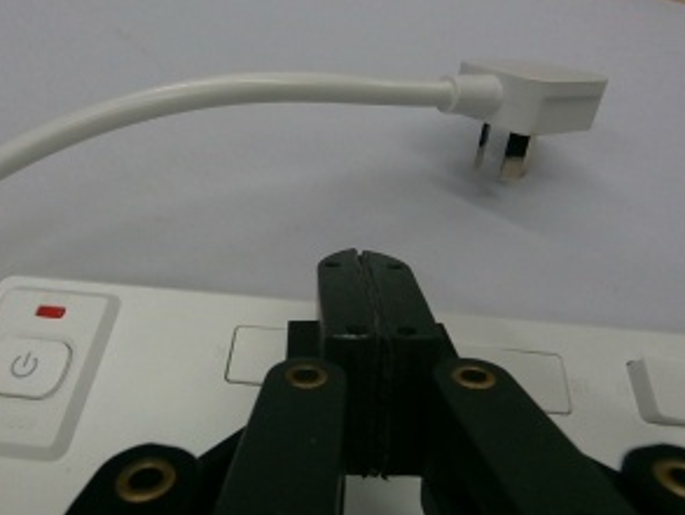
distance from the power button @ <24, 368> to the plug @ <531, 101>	14.8 cm
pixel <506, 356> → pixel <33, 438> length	10.0 cm
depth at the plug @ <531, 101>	15.1 cm
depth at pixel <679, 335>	11.9 cm
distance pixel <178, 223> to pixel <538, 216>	11.8 cm
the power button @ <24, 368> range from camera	10.4 cm
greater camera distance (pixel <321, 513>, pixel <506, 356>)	pixel <506, 356>
